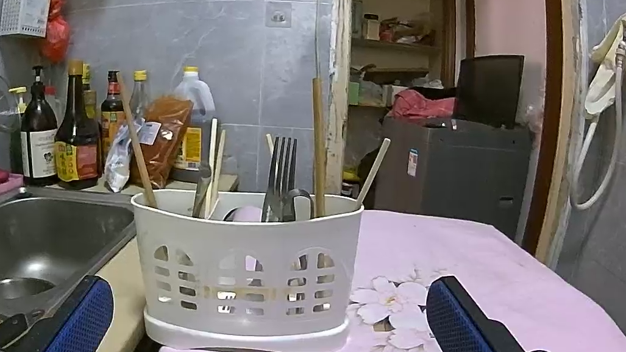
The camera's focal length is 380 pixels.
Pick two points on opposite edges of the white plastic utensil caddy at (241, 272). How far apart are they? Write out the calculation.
Physical size: about 17.6 cm
Endpoints: (141, 269), (352, 277)
Size in pixels = sqrt((352 - 141)^2 + (277 - 269)^2) = 211 px
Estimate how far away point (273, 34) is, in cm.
82.7
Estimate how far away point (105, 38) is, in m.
0.85
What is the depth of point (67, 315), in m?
0.08
